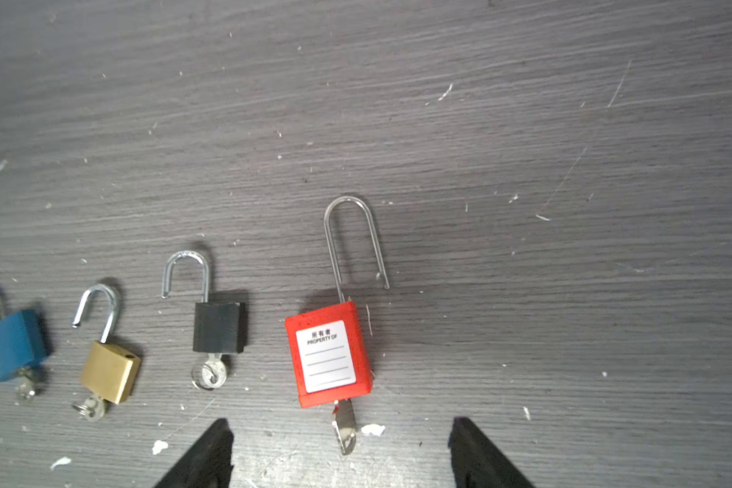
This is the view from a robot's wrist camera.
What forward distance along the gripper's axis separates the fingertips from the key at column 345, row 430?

4.8 centimeters

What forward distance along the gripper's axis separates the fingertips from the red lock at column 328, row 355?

6.1 centimeters

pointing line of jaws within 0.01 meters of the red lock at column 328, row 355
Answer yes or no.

No

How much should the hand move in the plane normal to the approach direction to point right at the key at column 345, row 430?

Right: 0.3 centimeters; down: 6.6 centimeters

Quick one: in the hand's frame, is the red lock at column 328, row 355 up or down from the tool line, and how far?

Down: 2.6 centimeters

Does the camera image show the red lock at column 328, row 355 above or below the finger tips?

Above

